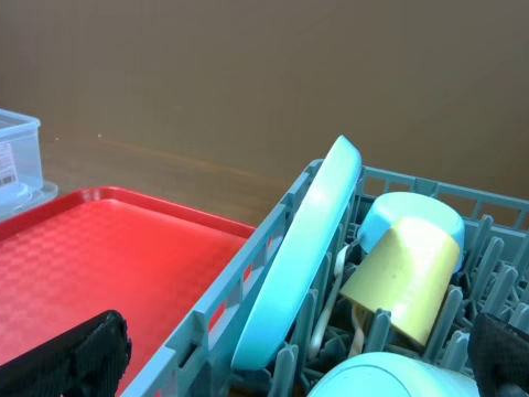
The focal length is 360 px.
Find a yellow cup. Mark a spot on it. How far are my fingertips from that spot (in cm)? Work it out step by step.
Where the fingertips would meet: pixel (296, 329), depth ≈ 9.5 cm
Yellow cup: pixel (397, 282), depth ≈ 26.0 cm
Ahead = object depth - fingertip depth = 26.0 - 9.5 = 16.5 cm
Right of the fingertips ≈ 7.3 cm
Down from the fingertips ≈ 2.7 cm
Straight-line distance = √(ahead² + right² + down²) = √(16.5² + 7.3² + 2.7²) = 18.2 cm
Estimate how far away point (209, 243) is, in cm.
44.6
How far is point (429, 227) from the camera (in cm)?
28.0
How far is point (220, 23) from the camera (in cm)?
59.1
